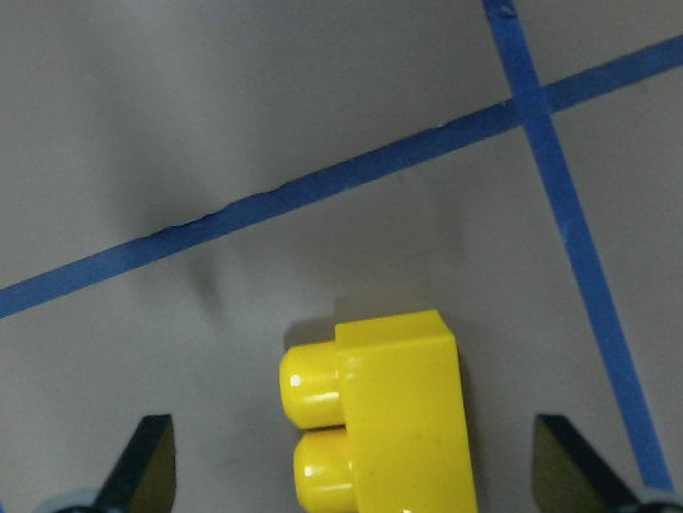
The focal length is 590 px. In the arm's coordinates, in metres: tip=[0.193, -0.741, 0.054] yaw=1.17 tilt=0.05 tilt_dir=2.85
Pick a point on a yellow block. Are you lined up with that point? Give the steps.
Yellow block: at (378, 414)
Spot straight below the gripper: (352, 387)
Gap right in the picture ≈ 0.008 m
Gap up in the picture ≈ -0.009 m
Picture right, in the arm's axes = (cos(yaw), sin(yaw)) = (cos(1.17), sin(1.17)) = (0.390, 0.921)
Picture up, in the arm's axes = (-sin(yaw), cos(yaw)) = (-0.921, 0.390)
Move = gap right × picture right + gap up × picture up = 0.008 × (0.390, 0.921) + (-0.009) × (-0.921, 0.390) = (0.011, 0.004) m
Target = tip + move = (0.193, -0.741) + (0.011, 0.004) = (0.204, -0.737) m
Length of the move = √(0.011² + 0.004²) = 0.012 m
Lined up (within 0.02 m)? 0.012 < 0.02, so yes
